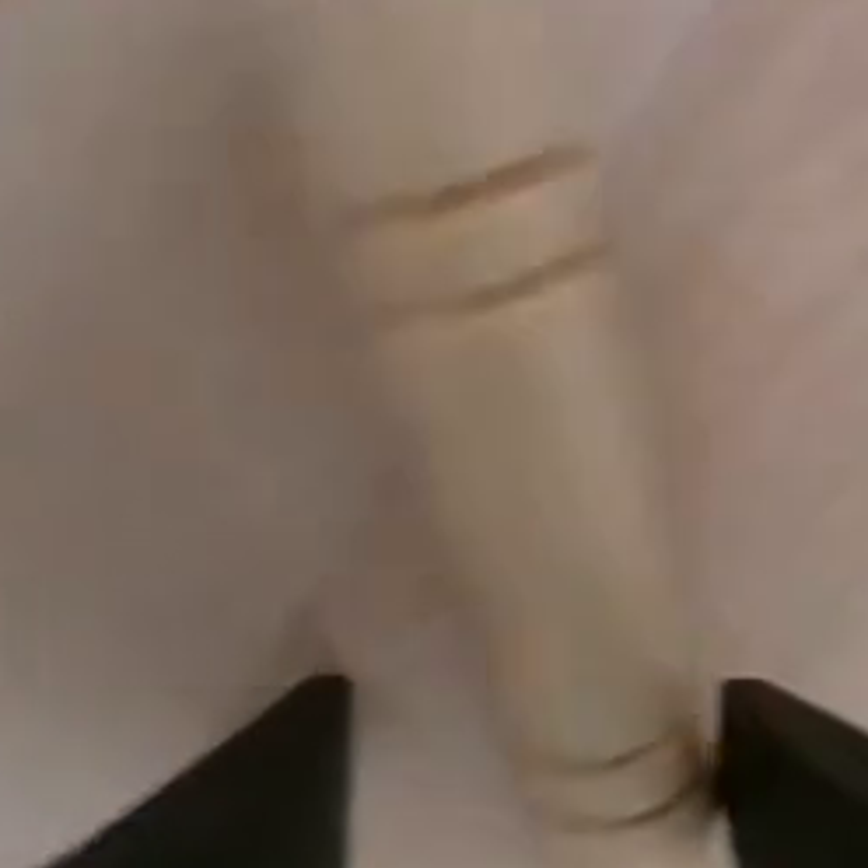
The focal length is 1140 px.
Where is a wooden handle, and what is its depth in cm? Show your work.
Pixel: (449, 162)
Edge pixels: (420, 454), (628, 382)
Apparent size = √((628 - 420)² + (454 - 382)²) = 220 px
Physical size ≈ 1.8 cm
Depth = focal length × physical size / apparent size = 1140 × 1.8 / 220 = 9.3 cm
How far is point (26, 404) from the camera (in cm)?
9.3
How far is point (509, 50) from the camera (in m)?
0.09
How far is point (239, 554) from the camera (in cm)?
10.3
